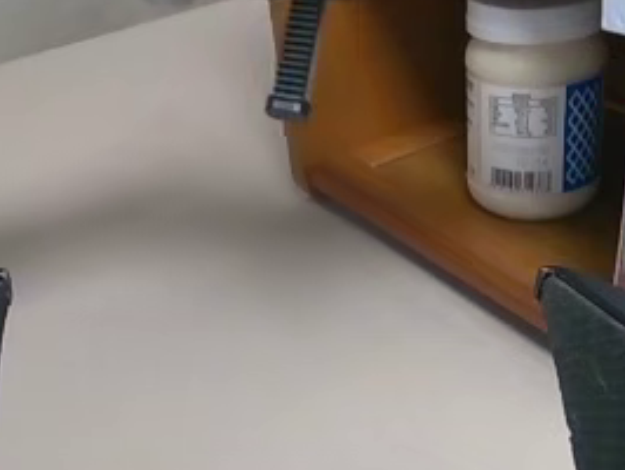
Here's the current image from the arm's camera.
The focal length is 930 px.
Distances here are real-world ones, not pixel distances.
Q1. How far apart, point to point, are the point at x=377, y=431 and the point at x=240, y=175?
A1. ~21 centimetres

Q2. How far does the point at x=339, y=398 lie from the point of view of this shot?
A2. ~33 centimetres

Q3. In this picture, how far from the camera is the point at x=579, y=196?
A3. ~38 centimetres

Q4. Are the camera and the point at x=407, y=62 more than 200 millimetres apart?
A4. Yep

